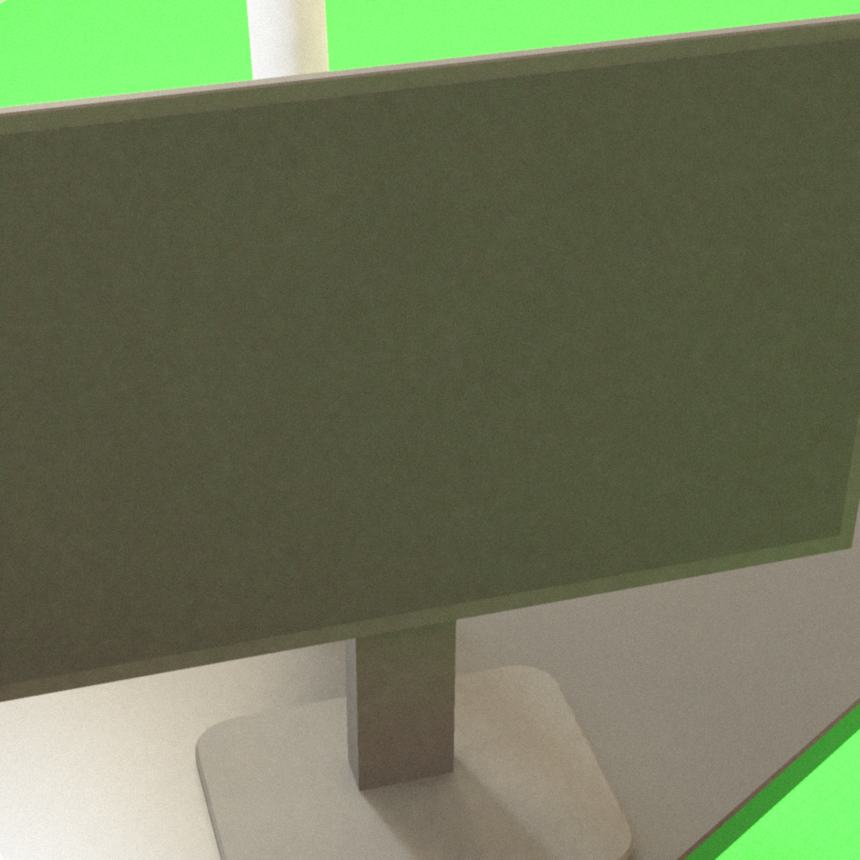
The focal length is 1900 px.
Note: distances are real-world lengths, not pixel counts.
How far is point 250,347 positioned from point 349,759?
30.5cm

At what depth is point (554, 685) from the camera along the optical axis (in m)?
1.132

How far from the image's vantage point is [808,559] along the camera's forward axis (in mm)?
1250

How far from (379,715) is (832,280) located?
33.5 centimetres

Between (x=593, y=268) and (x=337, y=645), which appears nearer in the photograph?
(x=593, y=268)

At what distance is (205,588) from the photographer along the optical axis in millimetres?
938

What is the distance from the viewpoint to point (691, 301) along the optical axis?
3.034 ft

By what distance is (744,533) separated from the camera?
1.019m

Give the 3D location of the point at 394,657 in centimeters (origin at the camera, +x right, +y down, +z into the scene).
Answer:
(-1.9, 12.1, 101.1)

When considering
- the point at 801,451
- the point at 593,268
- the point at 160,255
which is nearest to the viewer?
the point at 160,255

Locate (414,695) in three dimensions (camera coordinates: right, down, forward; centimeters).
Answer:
(-0.9, 14.4, 103.1)

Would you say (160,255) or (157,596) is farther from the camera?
(157,596)

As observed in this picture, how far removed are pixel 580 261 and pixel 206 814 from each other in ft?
1.273

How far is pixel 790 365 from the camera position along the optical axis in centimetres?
96.4

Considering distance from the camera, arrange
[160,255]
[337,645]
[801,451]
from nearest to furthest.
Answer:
[160,255]
[801,451]
[337,645]

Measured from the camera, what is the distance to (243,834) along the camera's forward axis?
1.031 m

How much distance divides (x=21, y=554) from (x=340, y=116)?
25.9cm

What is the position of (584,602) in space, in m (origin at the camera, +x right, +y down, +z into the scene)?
(0.098, 0.110, 1.212)

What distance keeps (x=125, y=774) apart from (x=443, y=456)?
0.297 meters

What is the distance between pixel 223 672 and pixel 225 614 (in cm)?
21.4

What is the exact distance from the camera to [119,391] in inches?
33.96

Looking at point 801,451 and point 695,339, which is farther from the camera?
point 801,451

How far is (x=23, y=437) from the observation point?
862mm
